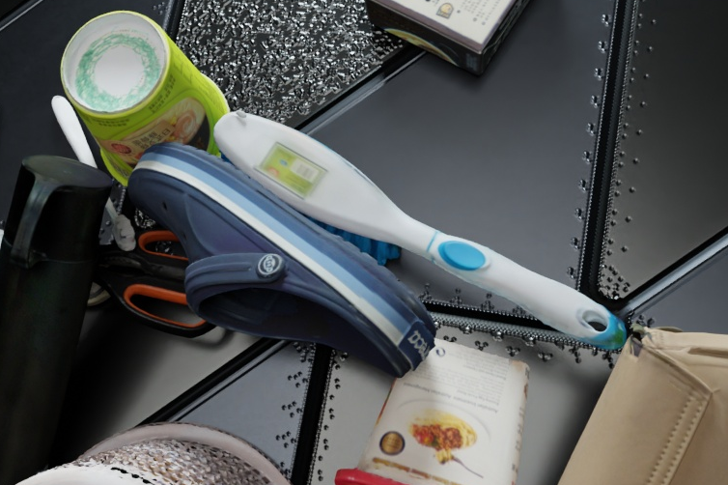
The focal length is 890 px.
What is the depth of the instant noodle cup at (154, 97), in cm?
66.2
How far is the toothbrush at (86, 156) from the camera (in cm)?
69.4
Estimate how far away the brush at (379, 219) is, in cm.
60.7
